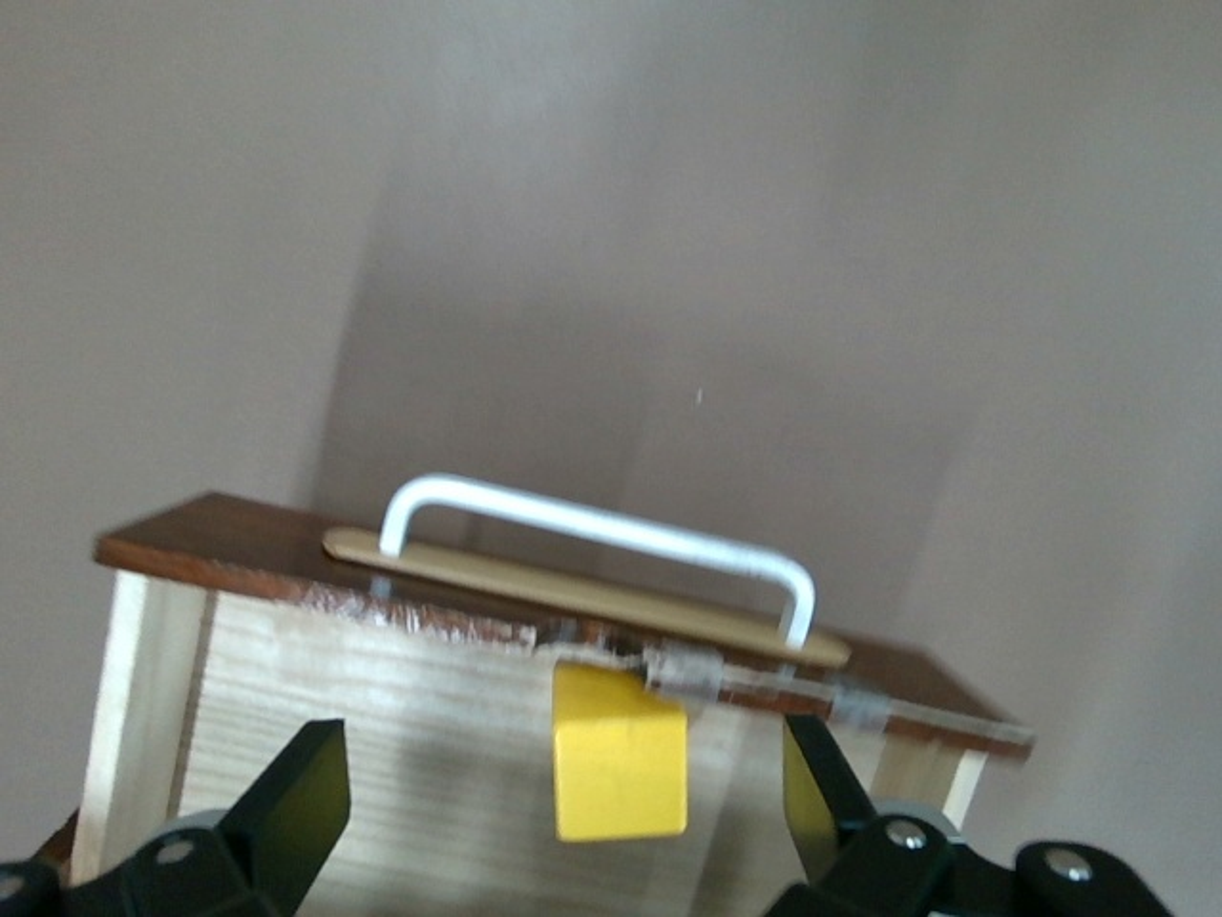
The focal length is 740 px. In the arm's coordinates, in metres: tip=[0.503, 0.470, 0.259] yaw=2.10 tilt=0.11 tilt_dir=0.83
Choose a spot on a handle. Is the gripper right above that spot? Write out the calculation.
Handle: pixel (604, 526)
Going straight down, the gripper lands at: (576, 466)
Error right in the picture ≈ 0.012 m
Error up in the picture ≈ 0.012 m (as if seen from straight overhead; perspective puts the point's pixel below the landing spot)
Picture right, in the arm's axes = (cos(yaw), sin(yaw)) = (cos(2.10), sin(2.10)) = (-0.505, 0.863)
Picture up, in the arm's axes = (-sin(yaw), cos(yaw)) = (-0.863, -0.505)
Move = error right × picture right + error up × picture up = 0.012 × (-0.505, 0.863) + 0.012 × (-0.863, -0.505) = (-0.016, 0.004) m
Target = tip + move = (0.503, 0.470) + (-0.016, 0.004) = (0.487, 0.474) m
Length of the move = √((-0.016)² + 0.004²) = 0.016 m
Lined up (within 0.02 m)? 0.016 < 0.02, so yes
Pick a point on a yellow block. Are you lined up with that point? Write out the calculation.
Yellow block: pixel (617, 736)
Going straight down, the gripper lands at: (576, 466)
Error right in the picture ≈ 0.015 m
Error up in the picture ≈ -0.056 m
Picture right, in the arm's axes = (cos(yaw), sin(yaw)) = (cos(2.10), sin(2.10)) = (-0.505, 0.863)
Picture up, in the arm's axes = (-sin(yaw), cos(yaw)) = (-0.863, -0.505)
Move = error right × picture right + error up × picture up = 0.015 × (-0.505, 0.863) + (-0.056) × (-0.863, -0.505) = (0.041, 0.041) m
Target = tip + move = (0.503, 0.470) + (0.041, 0.041) = (0.544, 0.511) m
Length of the move = √(0.041² + 0.041²) = 0.058 m
Lined up (within 0.02 m)? 0.058 ≥ 0.02, so no
